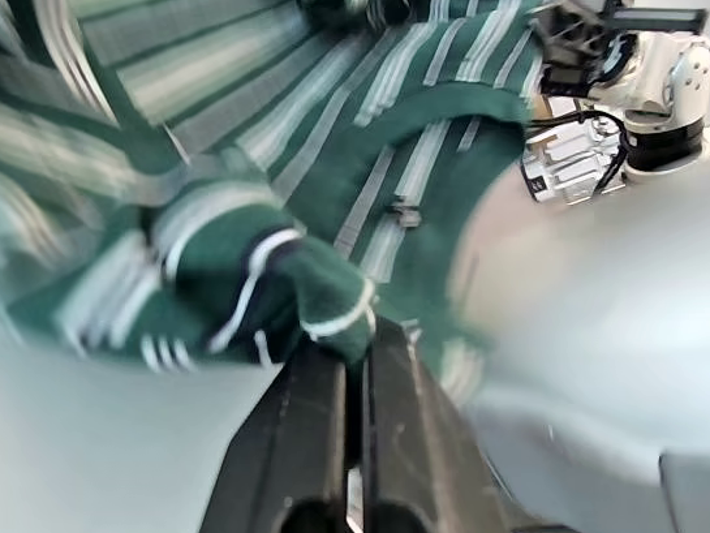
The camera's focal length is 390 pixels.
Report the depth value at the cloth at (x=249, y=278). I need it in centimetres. 7.8 cm.
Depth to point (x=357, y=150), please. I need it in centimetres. 17.6 cm.
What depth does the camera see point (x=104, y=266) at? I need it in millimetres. 90 mm.
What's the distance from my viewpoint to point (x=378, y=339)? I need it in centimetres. 7.2 cm.
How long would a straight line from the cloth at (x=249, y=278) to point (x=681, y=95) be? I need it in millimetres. 391 mm.
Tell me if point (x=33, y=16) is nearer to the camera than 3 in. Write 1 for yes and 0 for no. 0
